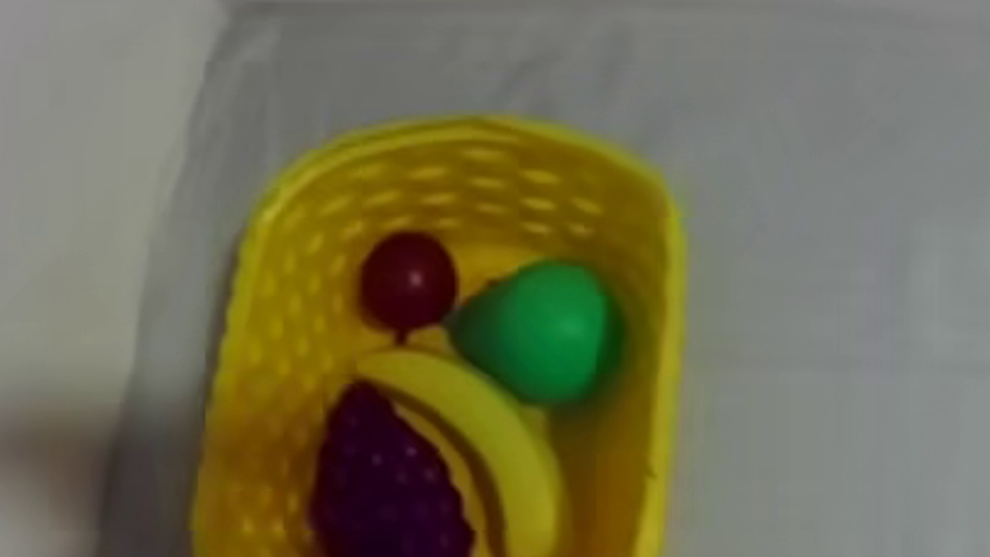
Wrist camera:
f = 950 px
The small red fruit at (407, 284) from the banana at (502, 465), distance?
Answer: about 10 cm
Planning a pinch grasp: is the green pear narrower than the 14 cm finger gap? (Y/N)
Answer: Y
Checking: how far is the small red fruit from my camera right now?
Answer: about 44 cm
Would the small red fruit make it through a 8 cm-wide passage? (Y/N)
Answer: Y
Determine the distance from the green pear at (539, 333) to the yellow basket at (653, 431).
Answer: about 7 cm
From where this photo was taken, how far away is the banana?
Answer: about 41 cm
